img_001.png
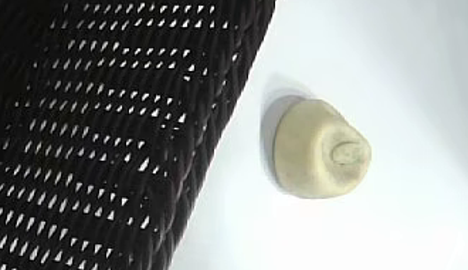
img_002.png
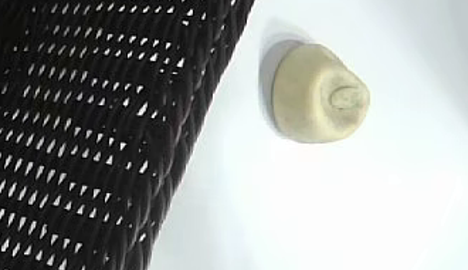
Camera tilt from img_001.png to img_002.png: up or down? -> down
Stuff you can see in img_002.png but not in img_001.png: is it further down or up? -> down
